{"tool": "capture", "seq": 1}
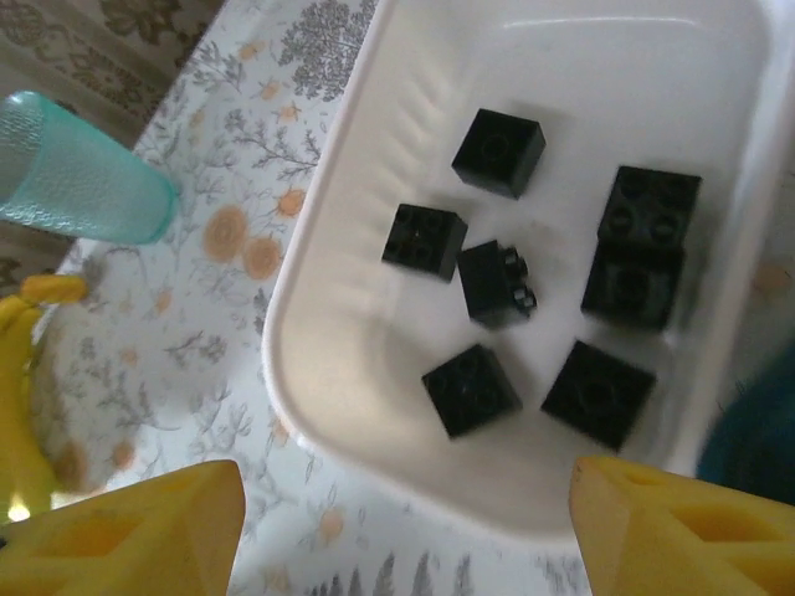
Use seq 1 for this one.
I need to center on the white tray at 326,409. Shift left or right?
left

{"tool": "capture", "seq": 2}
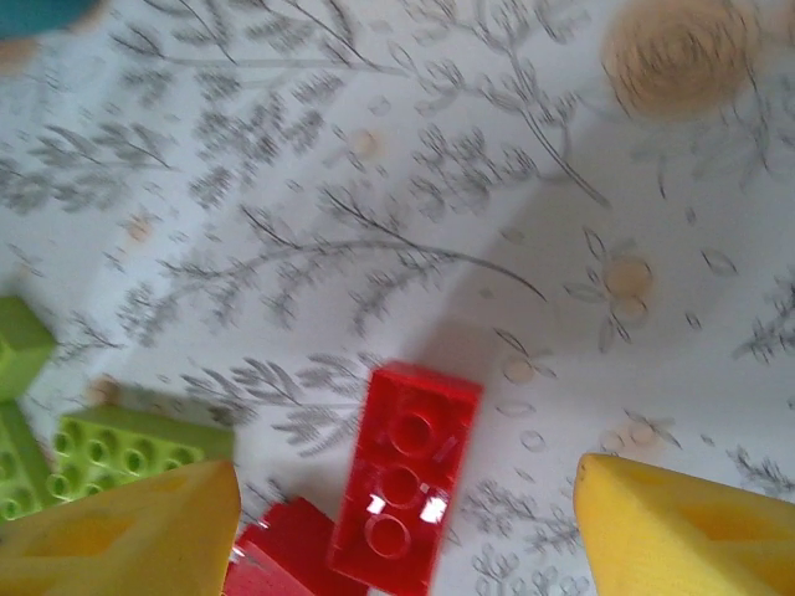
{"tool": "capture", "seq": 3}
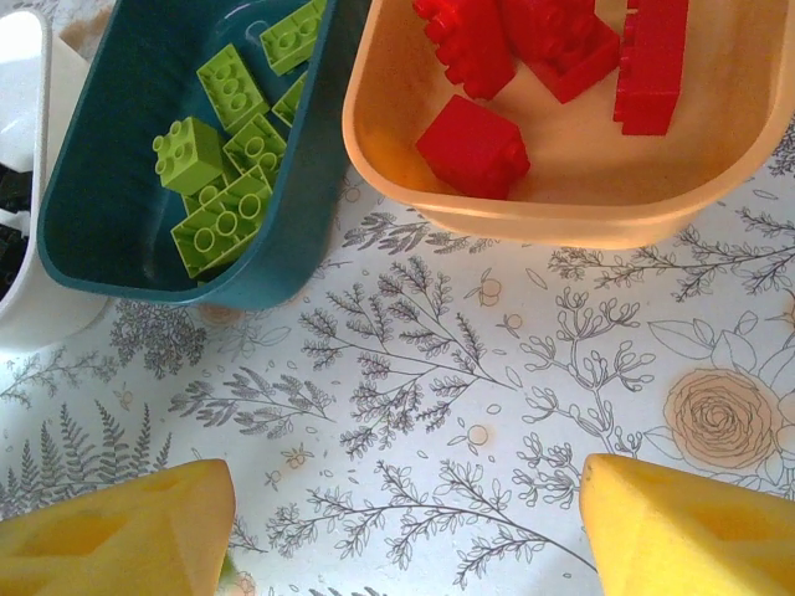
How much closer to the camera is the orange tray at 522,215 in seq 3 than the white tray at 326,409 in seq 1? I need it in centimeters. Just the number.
3.9

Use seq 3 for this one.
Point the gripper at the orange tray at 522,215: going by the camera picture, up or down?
up

